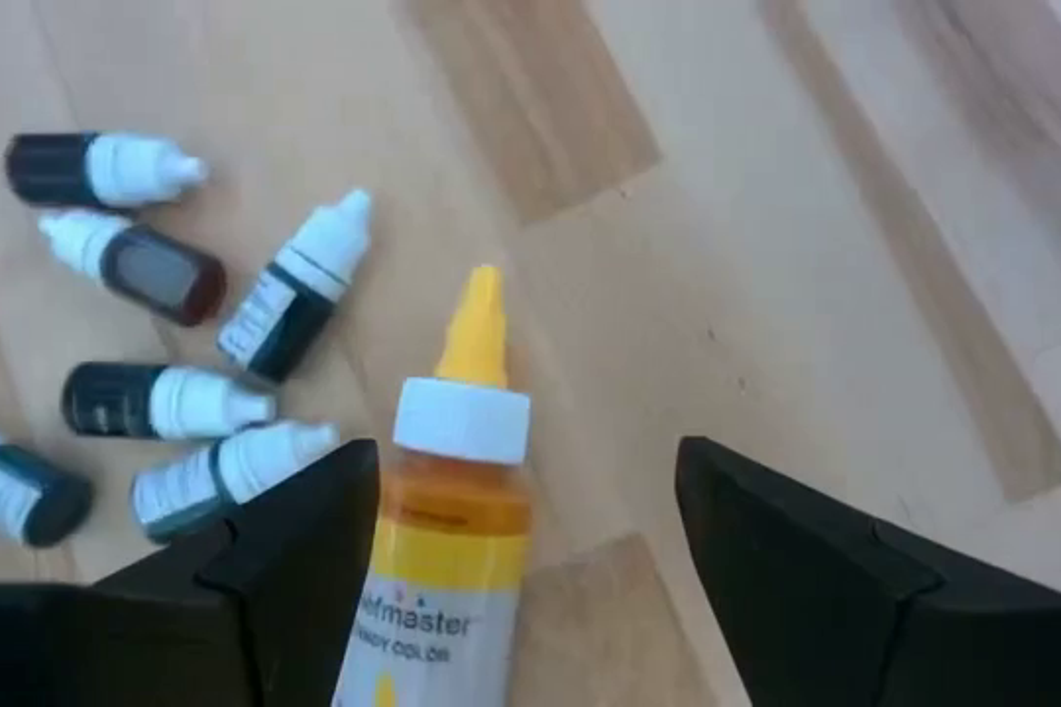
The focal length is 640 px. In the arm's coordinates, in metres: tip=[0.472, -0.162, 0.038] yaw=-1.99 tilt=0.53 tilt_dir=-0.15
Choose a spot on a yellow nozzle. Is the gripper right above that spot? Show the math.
Yellow nozzle: at (472, 364)
Where the gripper would land: (544, 468)
Offset right in the picture ≈ -0.014 m
Offset up in the picture ≈ 0.021 m
Picture right, in the arm's axes = (cos(yaw), sin(yaw)) = (cos(-1.99), sin(-1.99)) = (-0.407, -0.913)
Picture up, in the arm's axes = (-sin(yaw), cos(yaw)) = (0.913, -0.407)
Move = offset right · picture right + offset up · picture up = -0.014 · (-0.407, -0.913) + 0.021 · (0.913, -0.407) = (0.025, 0.004) m
Target = tip + move = (0.472, -0.162) + (0.025, 0.004) = (0.497, -0.158) m
Length of the move = √(0.025² + 0.004²) = 0.025 m
Lined up (within 0.02 m)? 0.025 ≥ 0.02, so no
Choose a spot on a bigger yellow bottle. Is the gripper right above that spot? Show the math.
Bigger yellow bottle: at (433, 631)
Where the gripper would land: (544, 468)
Offset right in the picture ≈ -0.019 m
Offset up in the picture ≈ -0.029 m
Picture right, in the arm's axes = (cos(yaw), sin(yaw)) = (cos(-1.99), sin(-1.99)) = (-0.407, -0.913)
Picture up, in the arm's axes = (-sin(yaw), cos(yaw)) = (0.913, -0.407)
Move = offset right · picture right + offset up · picture up = -0.019 · (-0.407, -0.913) + (-0.029) · (0.913, -0.407) = (-0.019, 0.029) m
Target = tip + move = (0.472, -0.162) + (-0.019, 0.029) = (0.453, -0.133) m
Length of the move = √((-0.019)² + 0.029²) = 0.035 m
Lined up (within 0.02 m)? 0.035 ≥ 0.02, so no
